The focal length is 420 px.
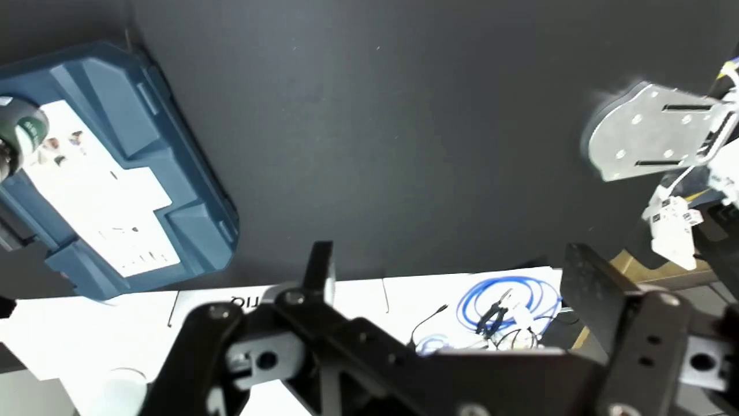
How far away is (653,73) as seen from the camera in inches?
28.47

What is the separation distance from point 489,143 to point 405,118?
0.551ft

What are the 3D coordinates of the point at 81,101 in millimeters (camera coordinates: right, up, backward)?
(-357, 134, -521)

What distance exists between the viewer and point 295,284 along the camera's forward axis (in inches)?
34.77

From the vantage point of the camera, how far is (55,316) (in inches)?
32.97

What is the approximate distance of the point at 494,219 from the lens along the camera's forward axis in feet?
2.857

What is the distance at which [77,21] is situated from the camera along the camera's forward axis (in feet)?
1.777

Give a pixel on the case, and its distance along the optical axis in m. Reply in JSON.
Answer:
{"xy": [121, 115], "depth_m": 0.538}

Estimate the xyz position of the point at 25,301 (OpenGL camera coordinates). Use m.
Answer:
(-0.656, -0.174, -0.804)

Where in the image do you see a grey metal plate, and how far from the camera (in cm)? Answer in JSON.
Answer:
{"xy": [652, 136], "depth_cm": 79.5}

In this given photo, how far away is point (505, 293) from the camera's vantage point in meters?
1.024

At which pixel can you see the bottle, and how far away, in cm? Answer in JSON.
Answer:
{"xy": [22, 130], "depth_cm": 48.0}

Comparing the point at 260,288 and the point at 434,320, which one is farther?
the point at 434,320

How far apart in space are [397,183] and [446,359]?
688 millimetres

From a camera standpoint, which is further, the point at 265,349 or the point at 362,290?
the point at 362,290

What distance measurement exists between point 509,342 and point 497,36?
0.831 metres

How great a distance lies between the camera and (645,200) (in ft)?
2.974

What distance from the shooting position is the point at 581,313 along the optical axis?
147 millimetres

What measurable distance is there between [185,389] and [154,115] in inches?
21.89

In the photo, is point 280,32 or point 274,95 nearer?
point 280,32
